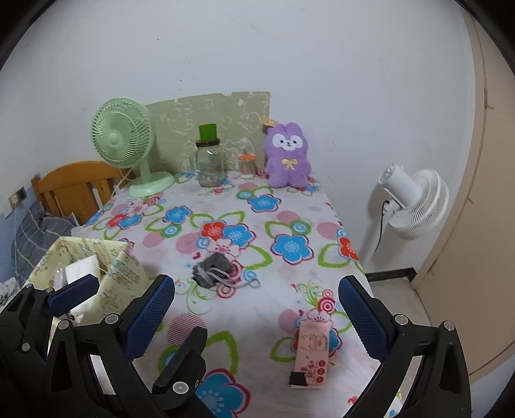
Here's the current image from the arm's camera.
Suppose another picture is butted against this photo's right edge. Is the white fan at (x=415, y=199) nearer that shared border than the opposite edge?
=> yes
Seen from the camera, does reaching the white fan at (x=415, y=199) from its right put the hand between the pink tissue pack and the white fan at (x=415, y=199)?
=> no
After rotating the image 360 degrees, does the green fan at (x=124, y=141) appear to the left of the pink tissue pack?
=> yes
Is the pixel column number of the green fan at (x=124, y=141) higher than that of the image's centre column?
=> no
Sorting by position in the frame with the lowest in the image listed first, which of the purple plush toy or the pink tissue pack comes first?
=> the pink tissue pack
